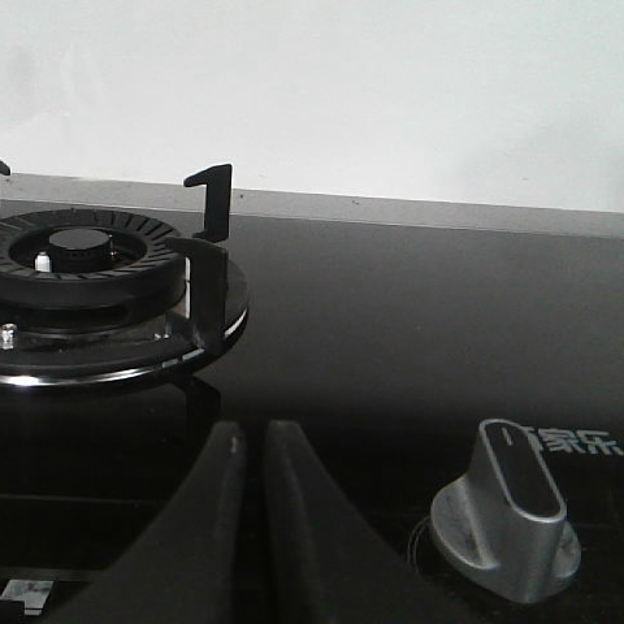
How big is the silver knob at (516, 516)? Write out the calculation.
Actual span ≈ 3.9 cm
Edges: (475, 583), (547, 467)
Span in the image = √((547 − 475)² + (583 − 467)²) = 137 px
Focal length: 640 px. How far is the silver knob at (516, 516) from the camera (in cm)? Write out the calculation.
Depth = focal length × actual span ÷ span in the image = 640 × 3.9 ÷ 137 = 18.2 cm
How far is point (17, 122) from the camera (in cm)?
55.9
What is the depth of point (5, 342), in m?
0.28
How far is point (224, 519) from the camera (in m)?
0.08
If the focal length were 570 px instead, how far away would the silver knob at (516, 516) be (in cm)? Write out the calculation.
Depth = focal length × actual span ÷ span in the image = 570 × 3.9 ÷ 137 = 16.2 cm
